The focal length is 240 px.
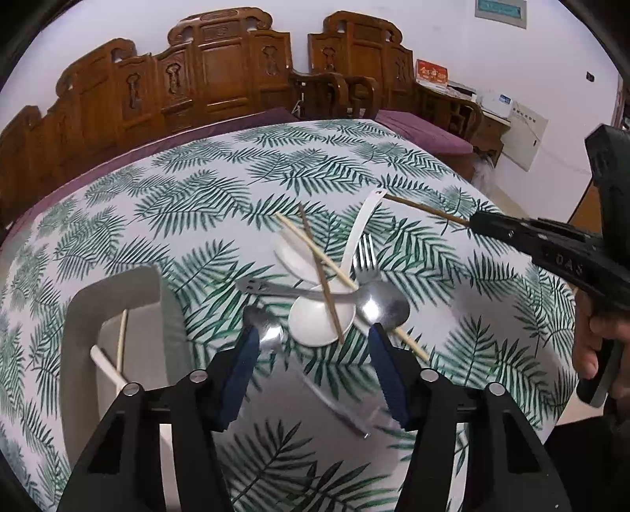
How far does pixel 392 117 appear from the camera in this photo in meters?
1.03

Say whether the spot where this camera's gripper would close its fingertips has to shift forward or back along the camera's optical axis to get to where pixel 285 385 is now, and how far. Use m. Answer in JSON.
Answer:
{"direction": "forward", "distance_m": 0.044}

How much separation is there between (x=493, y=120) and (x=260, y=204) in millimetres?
1602

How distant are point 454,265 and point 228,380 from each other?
11.07 inches

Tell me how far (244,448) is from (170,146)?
1.06 meters

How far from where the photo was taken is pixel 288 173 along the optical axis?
0.38 meters

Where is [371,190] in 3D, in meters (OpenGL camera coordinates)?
(0.088, 0.120, -0.355)

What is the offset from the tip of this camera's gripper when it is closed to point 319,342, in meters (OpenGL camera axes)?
(0.005, -0.028, -0.068)

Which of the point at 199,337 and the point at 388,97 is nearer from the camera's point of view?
the point at 199,337

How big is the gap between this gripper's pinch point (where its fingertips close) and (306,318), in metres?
0.08

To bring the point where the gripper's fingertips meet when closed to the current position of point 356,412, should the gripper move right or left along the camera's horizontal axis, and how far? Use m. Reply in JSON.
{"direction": "right", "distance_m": 0.032}

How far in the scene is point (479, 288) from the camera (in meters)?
0.24

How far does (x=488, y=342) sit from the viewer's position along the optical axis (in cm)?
19.7

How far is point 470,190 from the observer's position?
0.40m

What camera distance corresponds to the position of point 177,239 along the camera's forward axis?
27.4 cm

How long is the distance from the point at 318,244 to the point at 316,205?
75 mm

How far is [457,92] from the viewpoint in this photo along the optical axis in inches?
45.20

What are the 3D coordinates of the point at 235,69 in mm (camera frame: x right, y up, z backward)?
(-388, 968, -841)

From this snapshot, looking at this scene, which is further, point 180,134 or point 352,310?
point 180,134

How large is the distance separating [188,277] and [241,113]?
1.09 metres

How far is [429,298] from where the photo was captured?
23.2 cm

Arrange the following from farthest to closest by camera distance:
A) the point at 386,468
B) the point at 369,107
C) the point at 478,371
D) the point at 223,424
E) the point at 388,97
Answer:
the point at 388,97, the point at 369,107, the point at 478,371, the point at 386,468, the point at 223,424

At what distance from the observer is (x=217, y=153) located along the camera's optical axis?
44.5 centimetres

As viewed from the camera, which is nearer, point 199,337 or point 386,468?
point 386,468

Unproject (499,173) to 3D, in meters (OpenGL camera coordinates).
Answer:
(1.359, 0.694, -1.302)

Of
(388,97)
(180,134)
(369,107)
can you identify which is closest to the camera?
(369,107)

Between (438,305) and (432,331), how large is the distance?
0.03 meters
